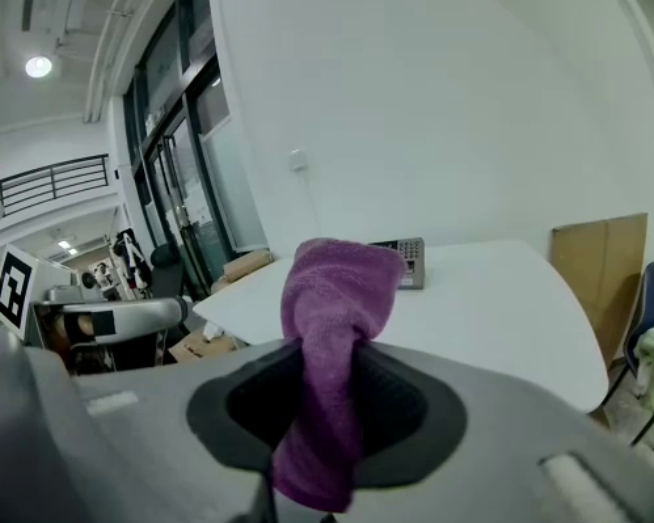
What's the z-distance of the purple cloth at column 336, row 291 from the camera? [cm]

Approximately 10.8 centimetres.

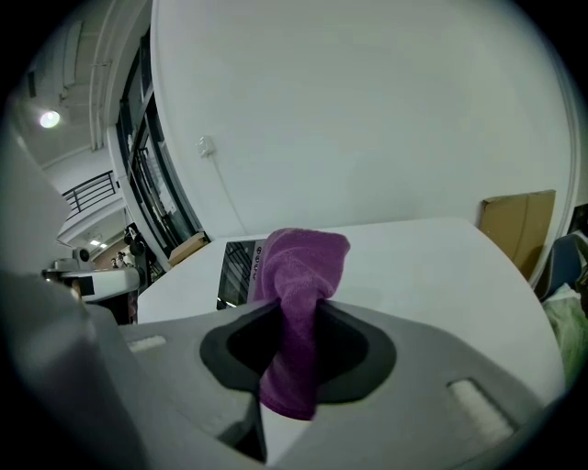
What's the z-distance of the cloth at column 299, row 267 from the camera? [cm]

Approximately 10.5 centimetres.

